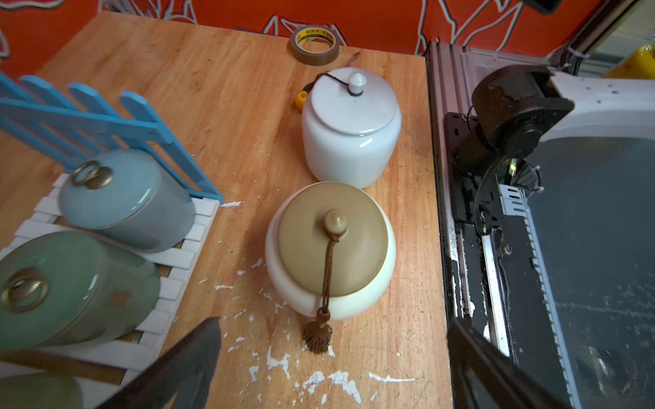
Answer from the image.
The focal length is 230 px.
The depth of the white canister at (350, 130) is 25 cm.
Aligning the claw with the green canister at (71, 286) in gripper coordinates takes 19 cm left and 4 cm down.
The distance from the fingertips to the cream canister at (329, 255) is 9 cm.
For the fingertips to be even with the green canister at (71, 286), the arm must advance 6 cm.
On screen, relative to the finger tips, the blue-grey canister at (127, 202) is higher.
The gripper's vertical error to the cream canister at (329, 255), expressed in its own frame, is 3 cm down.
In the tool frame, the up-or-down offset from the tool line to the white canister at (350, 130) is 4 cm up.
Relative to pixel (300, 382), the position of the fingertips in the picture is higher.
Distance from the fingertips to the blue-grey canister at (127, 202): 21 cm.
